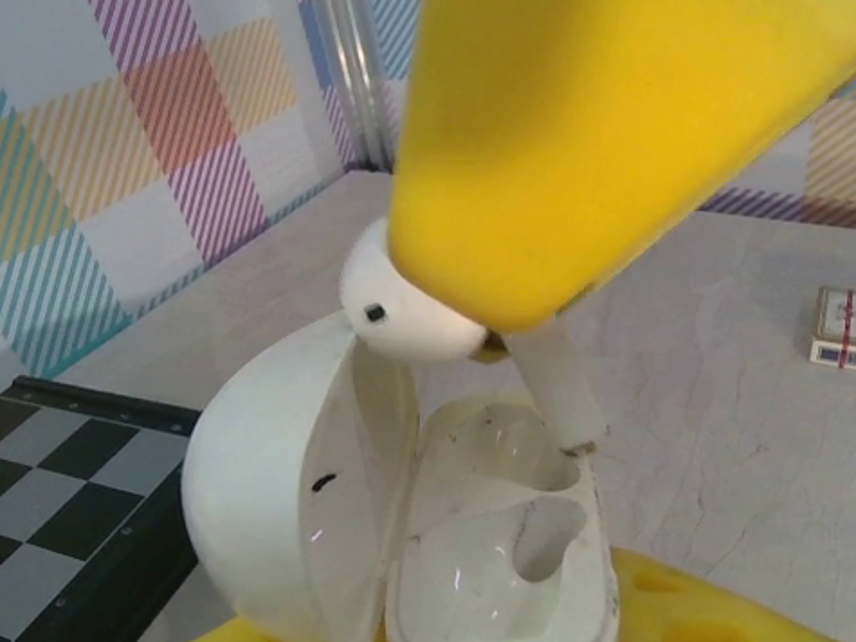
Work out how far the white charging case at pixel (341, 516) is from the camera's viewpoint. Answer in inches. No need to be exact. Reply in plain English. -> The camera's distance to the white charging case at pixel (341, 516) comes out to 2 in.
